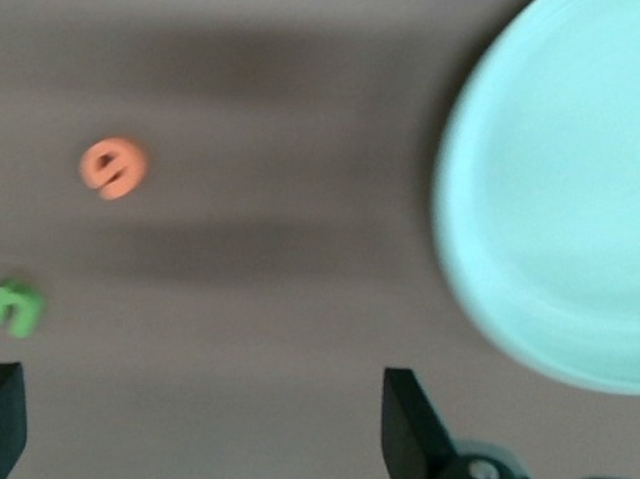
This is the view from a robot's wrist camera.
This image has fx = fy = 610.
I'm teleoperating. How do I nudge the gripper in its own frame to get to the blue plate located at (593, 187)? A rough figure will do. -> right by 16 centimetres, then up by 4 centimetres, then forward by 10 centimetres
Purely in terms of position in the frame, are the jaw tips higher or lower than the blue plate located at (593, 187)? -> lower
